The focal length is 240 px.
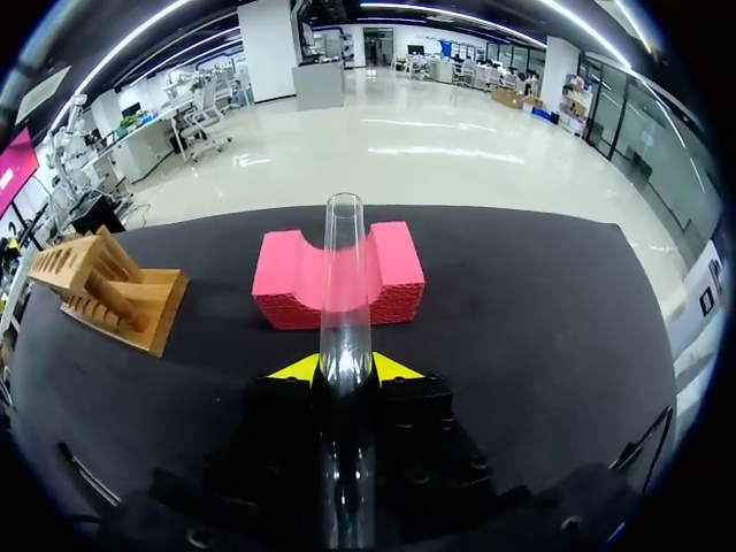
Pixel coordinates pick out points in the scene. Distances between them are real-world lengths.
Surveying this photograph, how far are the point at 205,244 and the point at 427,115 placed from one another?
3444mm

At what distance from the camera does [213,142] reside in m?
2.39

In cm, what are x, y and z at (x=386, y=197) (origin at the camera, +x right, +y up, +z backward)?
(22.6, 47.5, -157.6)

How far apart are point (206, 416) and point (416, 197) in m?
1.66

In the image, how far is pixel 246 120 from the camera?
308.3 centimetres

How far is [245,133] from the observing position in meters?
2.63

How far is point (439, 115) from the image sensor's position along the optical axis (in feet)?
8.97

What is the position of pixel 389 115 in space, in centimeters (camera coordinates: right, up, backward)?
(46.9, 199.1, -270.3)

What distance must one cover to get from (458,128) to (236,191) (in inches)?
103.78

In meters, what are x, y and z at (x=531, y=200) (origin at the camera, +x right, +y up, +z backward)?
(1.484, 0.561, -1.566)

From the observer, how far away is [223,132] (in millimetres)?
2810

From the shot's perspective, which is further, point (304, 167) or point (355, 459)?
point (304, 167)

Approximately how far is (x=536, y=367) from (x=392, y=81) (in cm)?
587.5

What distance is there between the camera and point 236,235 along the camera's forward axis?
18.7cm

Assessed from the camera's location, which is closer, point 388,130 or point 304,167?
point 304,167

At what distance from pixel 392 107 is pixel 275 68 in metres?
2.50

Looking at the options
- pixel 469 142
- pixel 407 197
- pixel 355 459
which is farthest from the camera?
pixel 469 142

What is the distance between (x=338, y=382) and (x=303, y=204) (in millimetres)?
1587

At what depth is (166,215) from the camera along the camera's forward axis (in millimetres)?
1631

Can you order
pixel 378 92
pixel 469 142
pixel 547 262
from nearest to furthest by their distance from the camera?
pixel 547 262, pixel 469 142, pixel 378 92

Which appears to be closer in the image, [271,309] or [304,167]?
[271,309]

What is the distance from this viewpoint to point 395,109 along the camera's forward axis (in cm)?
285.6

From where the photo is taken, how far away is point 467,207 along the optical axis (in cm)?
19.9
